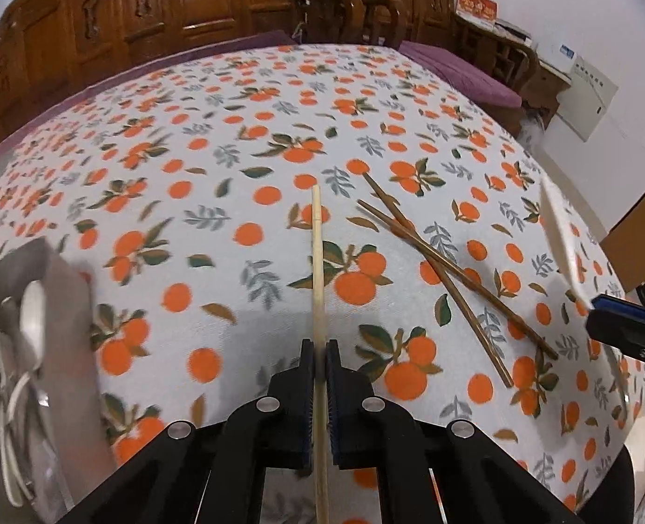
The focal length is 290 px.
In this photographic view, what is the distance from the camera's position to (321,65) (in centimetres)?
39.6

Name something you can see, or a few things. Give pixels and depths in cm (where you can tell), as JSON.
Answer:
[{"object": "grey metal utensil box", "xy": [9, 361]}, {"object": "orange-print cloth", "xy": [237, 147], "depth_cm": 25.3}, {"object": "pale wooden chopstick", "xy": [317, 249], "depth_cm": 18.4}]

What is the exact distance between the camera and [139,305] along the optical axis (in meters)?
0.163

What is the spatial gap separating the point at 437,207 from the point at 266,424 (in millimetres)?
224

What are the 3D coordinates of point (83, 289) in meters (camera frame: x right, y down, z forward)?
(-0.172, 0.017, 0.152)

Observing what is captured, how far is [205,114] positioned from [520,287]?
0.372 m

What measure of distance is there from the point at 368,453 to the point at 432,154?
29.3cm

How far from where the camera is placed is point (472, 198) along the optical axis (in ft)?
0.809

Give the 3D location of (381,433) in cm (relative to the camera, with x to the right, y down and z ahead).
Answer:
(1.5, 4.3, 6.1)

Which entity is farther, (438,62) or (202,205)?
(438,62)

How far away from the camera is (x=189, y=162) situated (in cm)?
23.9

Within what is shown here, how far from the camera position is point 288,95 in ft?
1.055

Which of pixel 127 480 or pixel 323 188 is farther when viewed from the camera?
pixel 323 188

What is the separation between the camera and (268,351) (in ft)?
0.518

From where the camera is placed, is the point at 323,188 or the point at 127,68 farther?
the point at 127,68

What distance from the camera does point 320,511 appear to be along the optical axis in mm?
106

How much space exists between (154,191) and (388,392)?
0.241 meters

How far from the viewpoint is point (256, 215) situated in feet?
0.687
